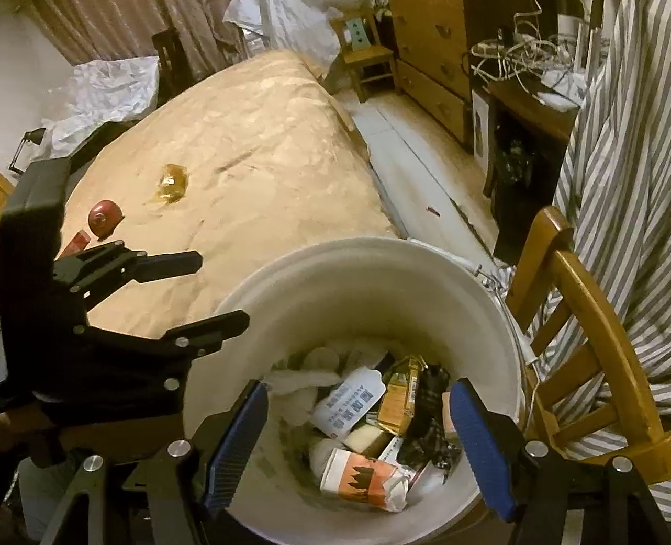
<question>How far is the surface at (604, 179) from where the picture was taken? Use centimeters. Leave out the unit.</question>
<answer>40.5</answer>
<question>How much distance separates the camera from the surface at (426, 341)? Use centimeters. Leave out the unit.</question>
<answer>33.8</answer>
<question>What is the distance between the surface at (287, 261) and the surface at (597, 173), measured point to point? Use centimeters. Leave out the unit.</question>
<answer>56.7</answer>
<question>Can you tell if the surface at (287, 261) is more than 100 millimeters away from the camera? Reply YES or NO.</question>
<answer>YES</answer>
